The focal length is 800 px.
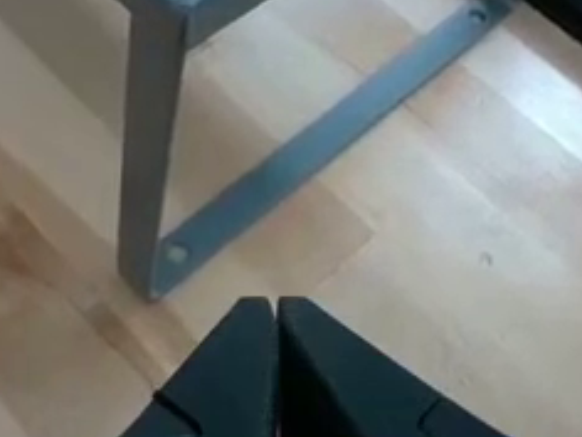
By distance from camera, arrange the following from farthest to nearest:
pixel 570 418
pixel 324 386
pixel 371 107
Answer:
pixel 371 107, pixel 570 418, pixel 324 386

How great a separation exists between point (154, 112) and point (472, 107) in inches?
7.24

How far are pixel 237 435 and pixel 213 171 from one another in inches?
8.66

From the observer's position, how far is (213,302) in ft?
0.85

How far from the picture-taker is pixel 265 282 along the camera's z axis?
0.27 metres

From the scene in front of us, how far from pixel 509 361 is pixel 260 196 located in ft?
0.33

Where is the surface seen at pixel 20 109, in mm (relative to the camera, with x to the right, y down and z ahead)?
(-97, -39, 279)

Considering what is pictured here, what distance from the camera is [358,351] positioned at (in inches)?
3.47

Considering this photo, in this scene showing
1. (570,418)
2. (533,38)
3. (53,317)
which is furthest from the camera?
(533,38)

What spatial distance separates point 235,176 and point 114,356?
7.8 centimetres

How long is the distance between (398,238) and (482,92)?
81 mm

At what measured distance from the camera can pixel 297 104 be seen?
0.31m

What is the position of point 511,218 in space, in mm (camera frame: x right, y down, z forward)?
(80, 0, 302)

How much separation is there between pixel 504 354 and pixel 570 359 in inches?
0.93

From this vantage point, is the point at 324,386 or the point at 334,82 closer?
the point at 324,386

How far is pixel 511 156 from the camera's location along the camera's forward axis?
31.6 centimetres

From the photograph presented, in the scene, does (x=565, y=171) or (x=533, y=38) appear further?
(x=533, y=38)

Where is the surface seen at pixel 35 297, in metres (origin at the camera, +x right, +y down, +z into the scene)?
(-0.081, 0.025, 0.248)

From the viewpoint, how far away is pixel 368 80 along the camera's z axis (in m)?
0.32

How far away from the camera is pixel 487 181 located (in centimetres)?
30.8

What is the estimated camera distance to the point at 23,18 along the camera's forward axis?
0.30m

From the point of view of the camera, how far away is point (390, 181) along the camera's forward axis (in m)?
0.30

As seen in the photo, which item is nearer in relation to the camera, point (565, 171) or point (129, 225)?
point (129, 225)
